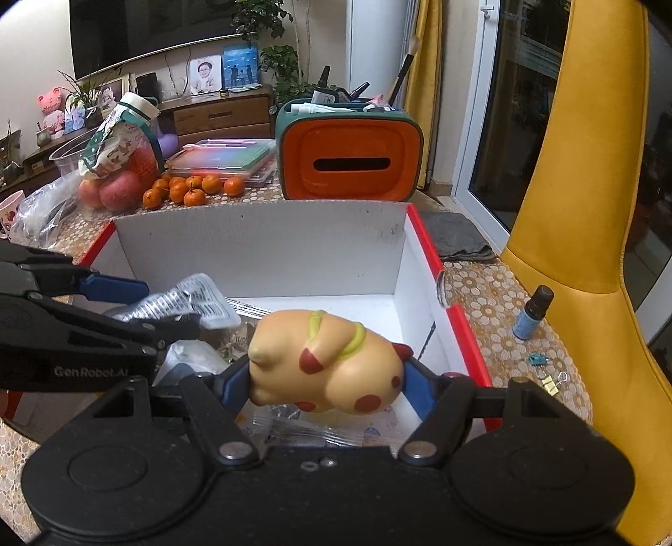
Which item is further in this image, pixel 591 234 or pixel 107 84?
pixel 107 84

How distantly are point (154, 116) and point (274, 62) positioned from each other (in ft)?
4.072

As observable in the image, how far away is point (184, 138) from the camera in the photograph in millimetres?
1367

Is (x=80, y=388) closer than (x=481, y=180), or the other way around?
(x=80, y=388)

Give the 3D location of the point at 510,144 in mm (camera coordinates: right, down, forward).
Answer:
(936, -737, 1307)

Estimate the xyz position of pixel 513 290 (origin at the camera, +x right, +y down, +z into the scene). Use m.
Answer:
(0.217, 0.005, 0.327)

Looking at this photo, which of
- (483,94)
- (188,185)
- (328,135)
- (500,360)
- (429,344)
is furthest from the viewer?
(483,94)

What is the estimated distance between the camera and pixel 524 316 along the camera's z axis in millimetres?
262

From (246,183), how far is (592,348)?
1.866ft

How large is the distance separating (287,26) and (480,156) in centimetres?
119.9

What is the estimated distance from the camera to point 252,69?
4.717 feet

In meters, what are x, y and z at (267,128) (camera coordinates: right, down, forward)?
(-0.316, -0.796, 1.410)

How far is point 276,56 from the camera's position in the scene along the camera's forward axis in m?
1.284

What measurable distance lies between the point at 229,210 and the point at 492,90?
4.432 ft

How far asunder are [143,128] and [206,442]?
539 millimetres

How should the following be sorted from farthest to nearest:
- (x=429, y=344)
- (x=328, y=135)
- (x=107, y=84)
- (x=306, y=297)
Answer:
1. (x=107, y=84)
2. (x=328, y=135)
3. (x=306, y=297)
4. (x=429, y=344)

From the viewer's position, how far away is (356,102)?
0.402m

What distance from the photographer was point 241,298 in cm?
31.0

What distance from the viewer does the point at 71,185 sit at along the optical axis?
44.5 cm

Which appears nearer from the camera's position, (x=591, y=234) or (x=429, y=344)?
(x=429, y=344)

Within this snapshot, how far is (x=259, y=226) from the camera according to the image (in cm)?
25.6

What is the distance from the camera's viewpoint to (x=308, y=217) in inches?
9.98

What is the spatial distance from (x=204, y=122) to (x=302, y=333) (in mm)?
1609
